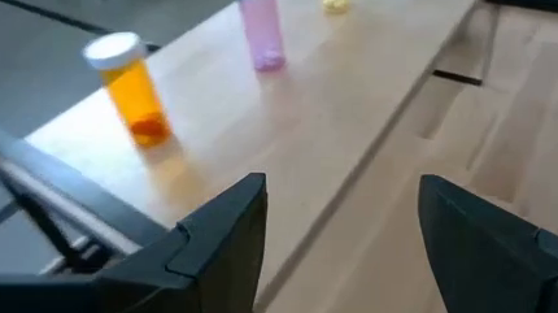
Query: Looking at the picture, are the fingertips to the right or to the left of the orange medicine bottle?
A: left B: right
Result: B
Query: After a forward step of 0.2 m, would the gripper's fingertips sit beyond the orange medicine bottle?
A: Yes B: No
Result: A
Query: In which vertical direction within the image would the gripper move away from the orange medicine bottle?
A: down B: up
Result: A
